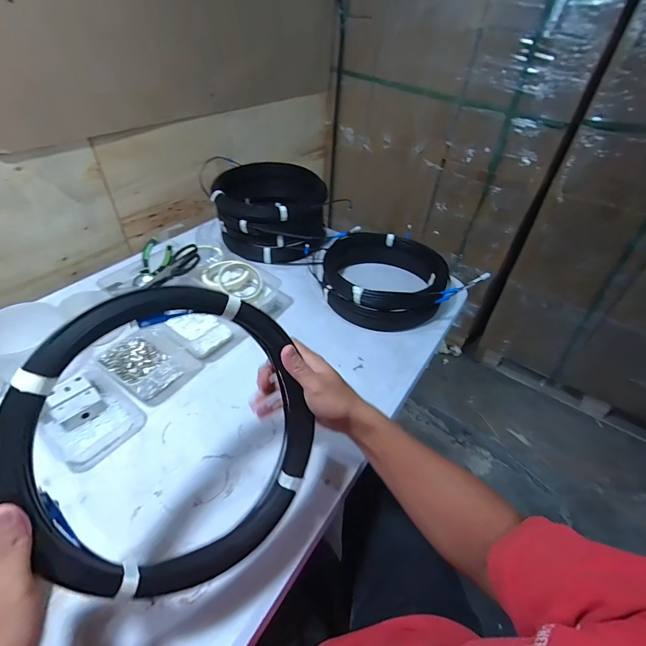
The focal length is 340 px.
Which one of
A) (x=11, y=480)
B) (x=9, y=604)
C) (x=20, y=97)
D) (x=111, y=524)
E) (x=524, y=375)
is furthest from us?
(x=524, y=375)

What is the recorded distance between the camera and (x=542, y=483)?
3.954 ft

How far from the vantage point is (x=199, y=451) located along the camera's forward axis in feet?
1.722

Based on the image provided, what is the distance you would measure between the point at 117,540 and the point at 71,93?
865mm

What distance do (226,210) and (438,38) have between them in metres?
0.933

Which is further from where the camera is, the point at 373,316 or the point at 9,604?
the point at 373,316

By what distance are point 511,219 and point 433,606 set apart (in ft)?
3.780

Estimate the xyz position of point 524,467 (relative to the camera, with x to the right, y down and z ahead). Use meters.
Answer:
(0.735, 0.525, 1.251)

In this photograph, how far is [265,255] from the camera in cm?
87.0

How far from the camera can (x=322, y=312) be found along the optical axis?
771 millimetres

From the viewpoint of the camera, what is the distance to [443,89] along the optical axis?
1152mm

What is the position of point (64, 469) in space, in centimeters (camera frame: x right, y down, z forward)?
(-36.9, 20.9, 48.9)

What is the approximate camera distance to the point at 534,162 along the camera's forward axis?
3.530ft

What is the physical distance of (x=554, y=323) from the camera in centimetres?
131.5

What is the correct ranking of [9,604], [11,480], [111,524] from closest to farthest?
[9,604] < [11,480] < [111,524]

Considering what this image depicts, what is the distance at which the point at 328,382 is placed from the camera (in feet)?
1.280

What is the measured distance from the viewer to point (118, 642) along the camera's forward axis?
36.3cm

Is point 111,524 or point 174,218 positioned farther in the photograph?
point 174,218

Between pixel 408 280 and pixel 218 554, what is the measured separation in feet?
2.298

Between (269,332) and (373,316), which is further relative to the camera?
(373,316)

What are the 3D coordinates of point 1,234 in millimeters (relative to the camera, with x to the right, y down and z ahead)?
(-697, -192, 744)

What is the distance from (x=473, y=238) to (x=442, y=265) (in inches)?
29.68

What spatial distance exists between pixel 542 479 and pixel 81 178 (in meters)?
1.679
